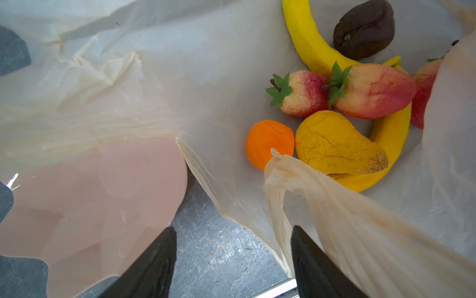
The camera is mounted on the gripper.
The forward distance from the fingertips along the gripper's pointing direction to the yellow pear-shaped fruit @ (335, 144) is 8.4 centimeters.
In the tool frame, the up-or-down offset from the tool line to the dark brown fruit @ (365, 27) is 11.1 centimeters up.
Pointing the fingers straight at the yellow pear-shaped fruit @ (335, 144) calls for a shift of 10.2 centimeters right and 1.2 centimeters up.
To reach the dark brown fruit @ (365, 27), the hand has to go right.
In the gripper's forward direction, the gap from the tips to the dark brown fruit @ (365, 27) measures 15.5 centimeters.
